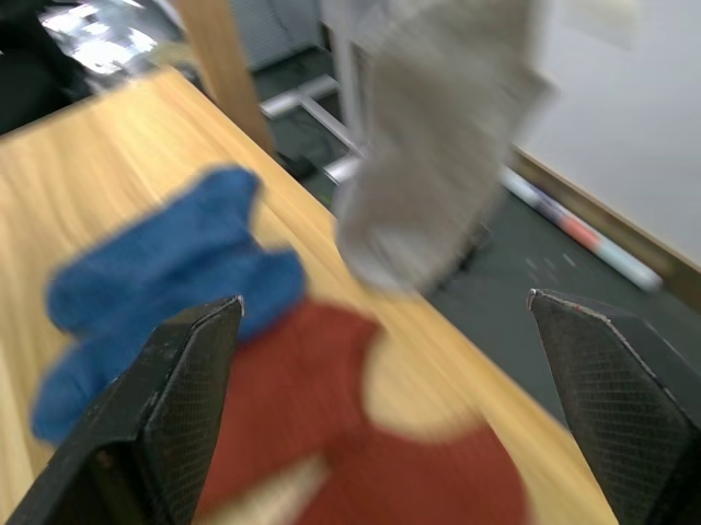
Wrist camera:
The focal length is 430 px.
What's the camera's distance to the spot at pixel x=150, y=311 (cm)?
27.6 centimetres.
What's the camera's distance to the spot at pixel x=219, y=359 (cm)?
8.8 centimetres.
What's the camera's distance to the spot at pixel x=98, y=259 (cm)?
30.4 centimetres.
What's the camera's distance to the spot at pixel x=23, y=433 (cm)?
25.7 centimetres.
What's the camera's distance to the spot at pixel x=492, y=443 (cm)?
21.9 centimetres.
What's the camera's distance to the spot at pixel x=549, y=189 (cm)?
118.8 centimetres.
